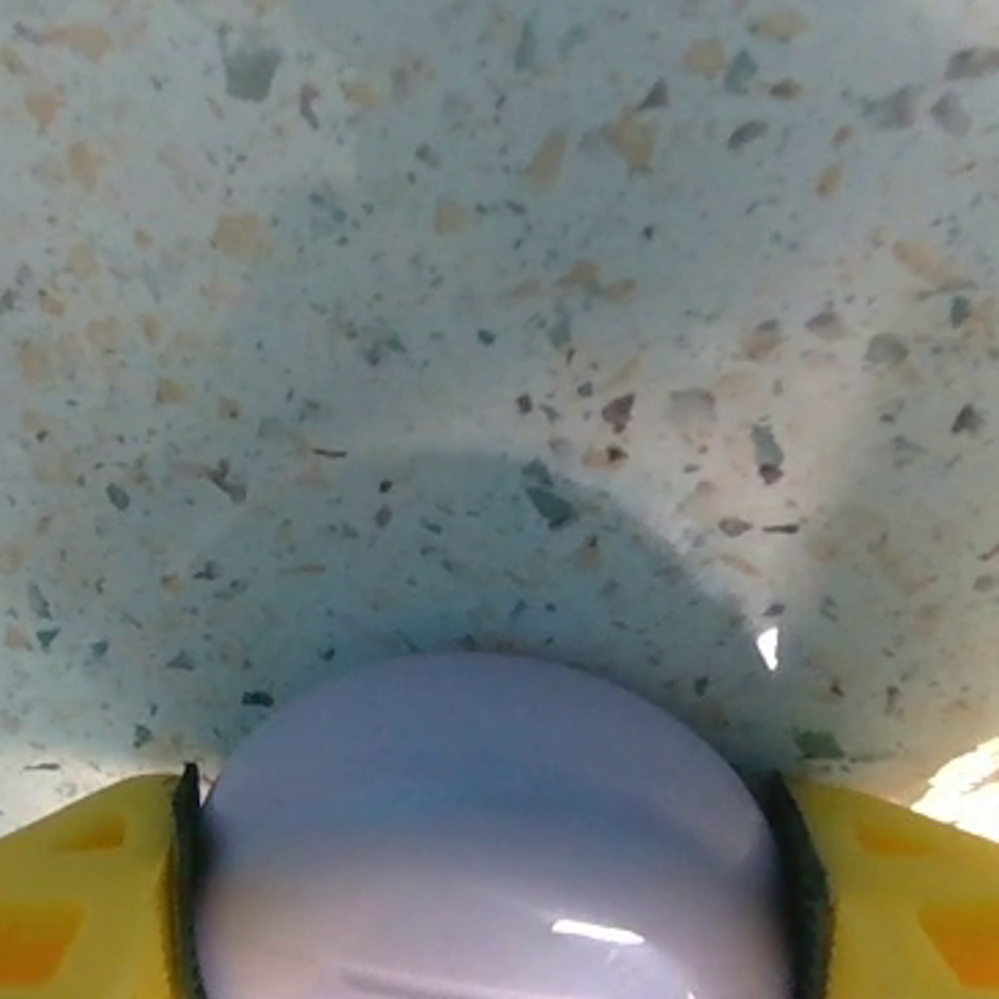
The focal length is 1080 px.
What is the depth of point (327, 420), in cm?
8.0
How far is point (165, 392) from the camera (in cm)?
8.1
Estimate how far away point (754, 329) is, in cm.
7.1
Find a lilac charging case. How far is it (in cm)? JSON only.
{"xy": [488, 882], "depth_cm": 7.6}
